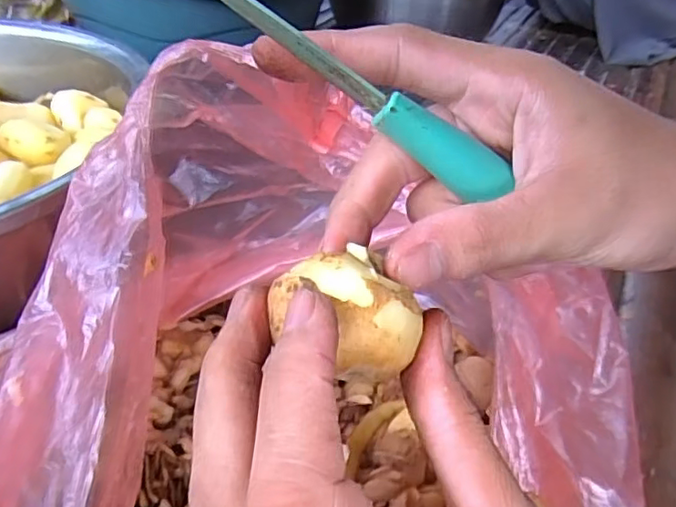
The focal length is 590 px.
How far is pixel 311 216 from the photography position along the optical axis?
317 mm

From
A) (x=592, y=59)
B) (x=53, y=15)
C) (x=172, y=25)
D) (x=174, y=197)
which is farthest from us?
(x=592, y=59)

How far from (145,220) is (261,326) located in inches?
3.34

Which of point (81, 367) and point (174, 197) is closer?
point (81, 367)

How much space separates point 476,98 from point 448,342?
76 mm

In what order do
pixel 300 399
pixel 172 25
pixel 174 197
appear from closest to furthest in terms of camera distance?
pixel 300 399 < pixel 174 197 < pixel 172 25

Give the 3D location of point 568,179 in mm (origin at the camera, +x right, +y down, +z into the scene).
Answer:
(69, -22, 169)

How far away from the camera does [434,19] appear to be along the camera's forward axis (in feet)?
2.466

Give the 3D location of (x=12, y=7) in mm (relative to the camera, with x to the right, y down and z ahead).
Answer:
(-375, -285, 680)

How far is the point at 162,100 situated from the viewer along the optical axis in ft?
0.824

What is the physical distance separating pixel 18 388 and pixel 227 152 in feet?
0.431

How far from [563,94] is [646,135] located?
2.9 cm

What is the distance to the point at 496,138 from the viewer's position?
0.186m

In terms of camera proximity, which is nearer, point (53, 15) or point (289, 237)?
point (289, 237)

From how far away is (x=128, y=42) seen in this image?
23.68 inches

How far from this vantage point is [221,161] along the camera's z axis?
277 millimetres

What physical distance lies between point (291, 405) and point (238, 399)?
0.022 meters

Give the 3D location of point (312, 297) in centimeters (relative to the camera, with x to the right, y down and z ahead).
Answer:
(-0.5, 1.0, 13.6)

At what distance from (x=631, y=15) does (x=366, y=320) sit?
816mm

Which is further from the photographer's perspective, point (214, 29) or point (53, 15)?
point (53, 15)

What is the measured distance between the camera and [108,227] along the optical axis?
0.215m

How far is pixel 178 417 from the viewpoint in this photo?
0.306 meters

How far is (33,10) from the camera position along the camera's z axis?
68.5cm
